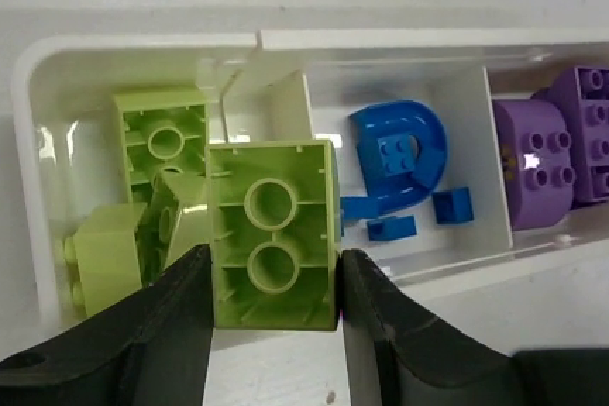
Q: real length of the purple brick located at x=536, y=141? A rough figure will do.
A: 59 millimetres
Q: depth of the white tray
A rough figure will do.
A: 220 millimetres
Q: distance from camera to the purple brick located at x=536, y=141? A rough figure will do.
A: 245 millimetres
Q: What's the range from the camera to the tiny blue brick located at x=454, y=202? A rough figure will do.
A: 253 millimetres
Q: dist the tiny blue brick located at x=454, y=202 to the white tray located at x=275, y=85? A rough figure will do.
A: 99 millimetres
